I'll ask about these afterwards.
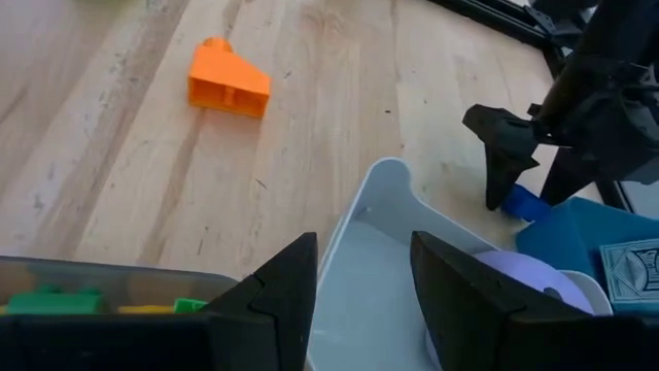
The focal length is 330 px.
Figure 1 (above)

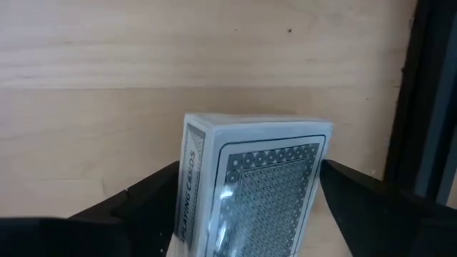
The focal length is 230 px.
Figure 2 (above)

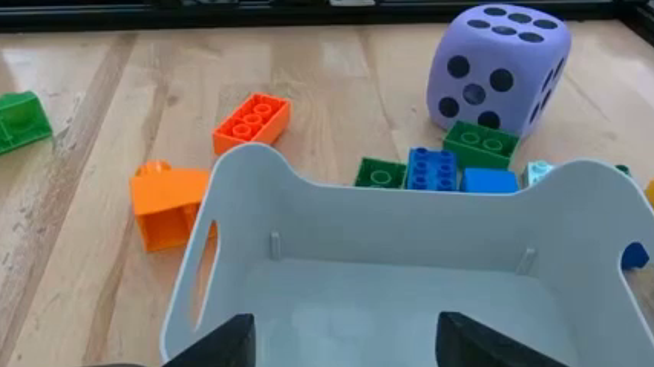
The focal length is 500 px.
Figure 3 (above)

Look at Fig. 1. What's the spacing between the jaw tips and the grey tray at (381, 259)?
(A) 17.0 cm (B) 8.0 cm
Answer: A
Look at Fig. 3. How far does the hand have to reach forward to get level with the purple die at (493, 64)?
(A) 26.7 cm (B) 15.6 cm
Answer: A
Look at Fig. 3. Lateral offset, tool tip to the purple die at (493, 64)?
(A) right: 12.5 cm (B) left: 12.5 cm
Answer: A
